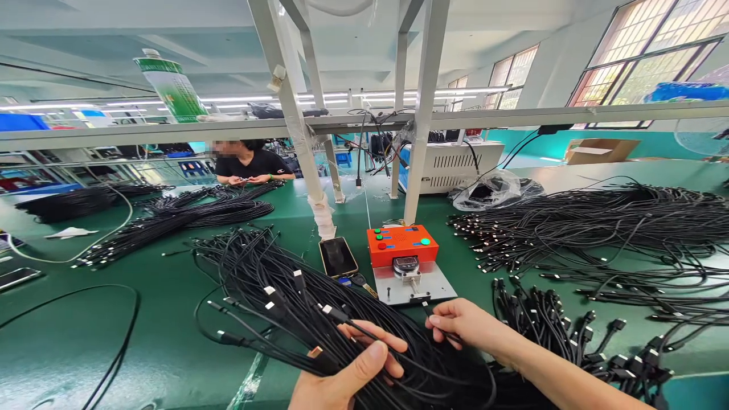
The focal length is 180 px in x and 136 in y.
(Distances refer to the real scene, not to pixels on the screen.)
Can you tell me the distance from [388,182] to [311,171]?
2.446ft

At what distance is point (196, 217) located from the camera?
773 mm

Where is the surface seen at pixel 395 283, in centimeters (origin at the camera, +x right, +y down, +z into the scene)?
(5.0, 22.8, 39.5)

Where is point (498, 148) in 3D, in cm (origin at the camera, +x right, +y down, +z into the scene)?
(56.4, -34.0, 80.4)

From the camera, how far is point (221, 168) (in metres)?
1.352

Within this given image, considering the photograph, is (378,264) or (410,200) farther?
(410,200)

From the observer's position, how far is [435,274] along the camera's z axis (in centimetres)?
40.5

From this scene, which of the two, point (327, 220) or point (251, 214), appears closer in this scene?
point (327, 220)

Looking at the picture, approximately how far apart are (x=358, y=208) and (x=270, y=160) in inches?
37.70

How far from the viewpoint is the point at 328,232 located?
1.940ft

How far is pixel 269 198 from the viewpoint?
1019 mm

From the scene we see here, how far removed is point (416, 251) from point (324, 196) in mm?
316

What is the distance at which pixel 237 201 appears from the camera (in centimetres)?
93.7

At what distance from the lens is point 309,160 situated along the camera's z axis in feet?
1.438

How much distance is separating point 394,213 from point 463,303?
2.278 ft

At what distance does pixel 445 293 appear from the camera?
35.9cm

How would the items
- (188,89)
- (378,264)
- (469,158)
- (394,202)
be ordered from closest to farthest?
(378,264) → (188,89) → (469,158) → (394,202)

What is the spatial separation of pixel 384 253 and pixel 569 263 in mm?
485

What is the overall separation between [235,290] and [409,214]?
509 millimetres

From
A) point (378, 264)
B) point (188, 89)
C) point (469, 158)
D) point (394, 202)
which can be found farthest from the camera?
point (394, 202)

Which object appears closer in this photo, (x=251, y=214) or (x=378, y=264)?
(x=378, y=264)

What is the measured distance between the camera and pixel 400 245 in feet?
1.370

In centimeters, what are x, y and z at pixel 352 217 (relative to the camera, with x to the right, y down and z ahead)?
(-10.5, 8.6, 94.7)
